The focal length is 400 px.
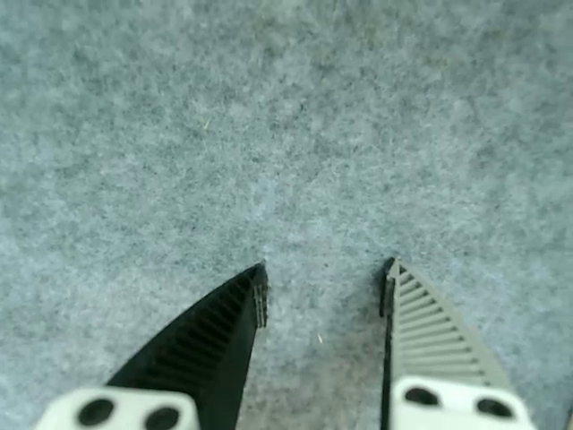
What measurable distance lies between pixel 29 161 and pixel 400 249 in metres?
0.137

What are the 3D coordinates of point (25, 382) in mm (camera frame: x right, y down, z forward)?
(-106, 70, 165)

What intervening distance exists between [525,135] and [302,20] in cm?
8.5

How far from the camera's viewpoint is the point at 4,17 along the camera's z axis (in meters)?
0.133

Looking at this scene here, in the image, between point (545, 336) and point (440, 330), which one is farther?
point (545, 336)

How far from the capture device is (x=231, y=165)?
0.469 ft

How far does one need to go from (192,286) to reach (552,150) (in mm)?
137

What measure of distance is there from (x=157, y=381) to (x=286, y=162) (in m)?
0.083

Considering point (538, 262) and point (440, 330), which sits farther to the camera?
point (538, 262)

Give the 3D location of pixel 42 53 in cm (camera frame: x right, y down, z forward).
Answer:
(-8.1, -5.3, 13.6)

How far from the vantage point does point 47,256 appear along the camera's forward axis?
0.498 ft

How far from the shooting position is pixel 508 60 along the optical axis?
0.133 m

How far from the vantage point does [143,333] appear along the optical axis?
0.521 ft

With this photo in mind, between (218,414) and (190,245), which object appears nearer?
(218,414)

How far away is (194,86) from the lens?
137mm

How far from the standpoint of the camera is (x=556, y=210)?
0.144m

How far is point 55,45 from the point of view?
5.31 inches

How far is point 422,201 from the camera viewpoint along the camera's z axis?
0.474 ft

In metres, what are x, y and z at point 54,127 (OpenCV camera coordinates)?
(-0.080, -0.029, 0.141)

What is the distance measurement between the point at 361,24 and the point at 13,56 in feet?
0.382

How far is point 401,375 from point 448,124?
0.093m
